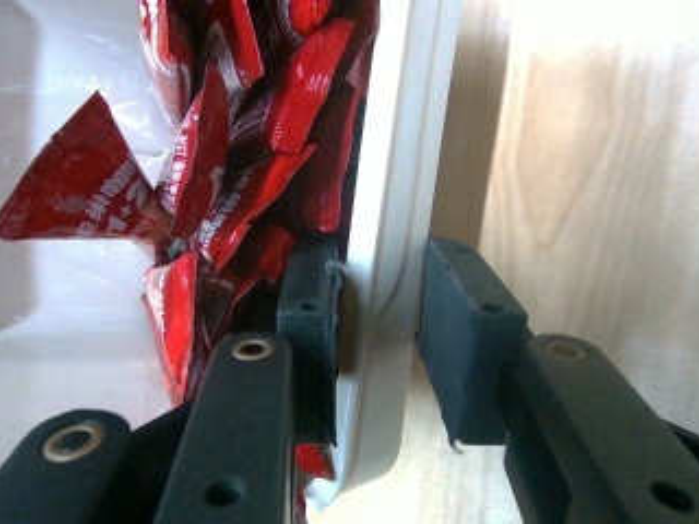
1. how far behind the surface at (219,295), depth-wise, is the surface at (496,260)?
30 millimetres.
2. Tell me the distance between the camera and the surface at (628,367).
105 millimetres.
3. What's the z-distance of the surface at (579,206) from the camera?
114 millimetres.
